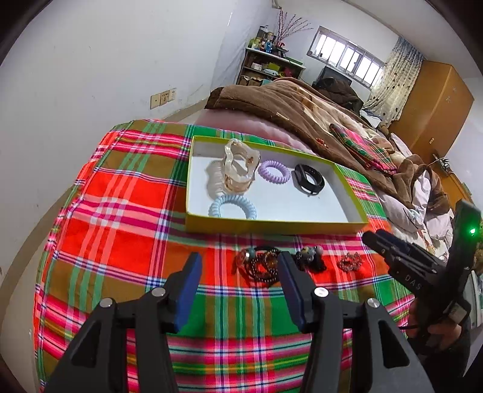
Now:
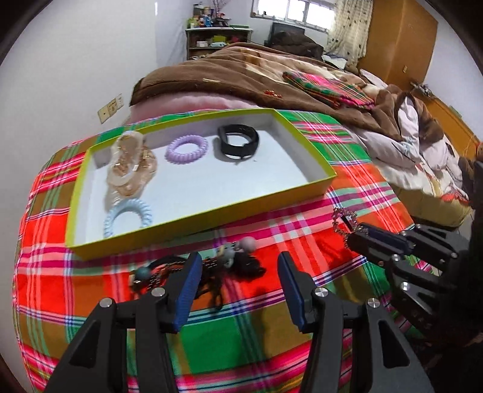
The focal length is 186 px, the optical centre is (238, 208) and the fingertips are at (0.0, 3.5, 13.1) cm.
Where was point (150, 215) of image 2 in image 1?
[255, 212]
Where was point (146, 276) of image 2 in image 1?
[254, 256]
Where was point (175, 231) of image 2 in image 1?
[271, 229]
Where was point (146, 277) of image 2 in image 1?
[254, 256]
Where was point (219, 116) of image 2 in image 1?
[298, 155]
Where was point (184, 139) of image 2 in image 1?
[272, 163]
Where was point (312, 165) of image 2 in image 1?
[353, 211]
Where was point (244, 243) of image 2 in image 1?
[318, 249]
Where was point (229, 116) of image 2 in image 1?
[304, 158]
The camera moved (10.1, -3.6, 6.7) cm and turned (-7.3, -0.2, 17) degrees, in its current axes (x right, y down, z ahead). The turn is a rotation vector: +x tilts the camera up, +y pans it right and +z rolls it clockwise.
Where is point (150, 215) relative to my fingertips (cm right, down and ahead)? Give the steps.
In image 1: (255, 212)
Lens distortion: small
Corrected for the turn = (255, 212) rotated by (7.3, 0.2, -17) degrees = (253, 183)
Shift in x = 253 - 150 = 103 px
Pixels from centre = 253 - 238 = 15 px
Depth = (focal length × move right - pixels from centre × move ahead) / shift = (186 × 10.1 - 15 × 6.7) / 103 = (1878.6 - 100.5) / 103 = 1778.1 / 103 = 17.3 cm
Right of the camera ≈ -8.9 cm
Down from the camera ≈ 0.7 cm
Offset = (right, down, depth) - fingertips = (-8.9, 0.7, 17.3) - (0.0, 3.5, 13.1) = (-8.9, -2.8, 4.2) cm
If I closed now, would that point be between the fingertips? no
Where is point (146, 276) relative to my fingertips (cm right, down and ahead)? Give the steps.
In image 1: (254, 256)
Lens distortion: too large to triangulate
Estimated depth ≈ 12.9 cm
Right of the camera ≈ -7.4 cm
Down from the camera ≈ 5.4 cm
Offset = (right, down, depth) - fingertips = (-7.4, 5.4, 12.9) - (0.0, 3.5, 13.1) = (-7.4, 1.9, -0.2) cm
If I closed now, would that point be between the fingertips? no
